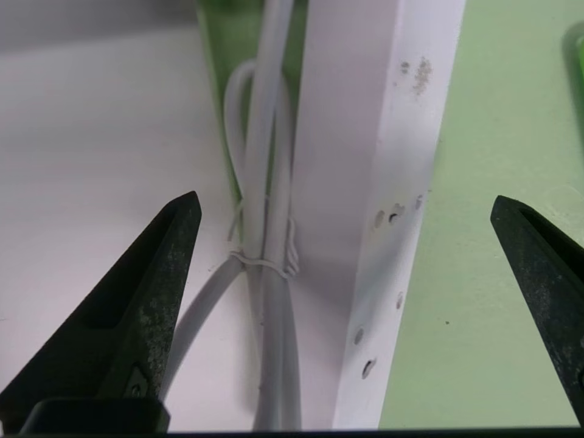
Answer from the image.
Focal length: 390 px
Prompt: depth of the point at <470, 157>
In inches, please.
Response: 6.2 in.

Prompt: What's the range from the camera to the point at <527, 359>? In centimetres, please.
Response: 17.8 cm.

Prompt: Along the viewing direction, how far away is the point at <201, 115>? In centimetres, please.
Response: 17.1 cm.

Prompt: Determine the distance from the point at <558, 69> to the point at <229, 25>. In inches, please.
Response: 5.1 in.

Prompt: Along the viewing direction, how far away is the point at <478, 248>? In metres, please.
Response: 0.167 m.

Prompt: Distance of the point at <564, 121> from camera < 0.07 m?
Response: No.

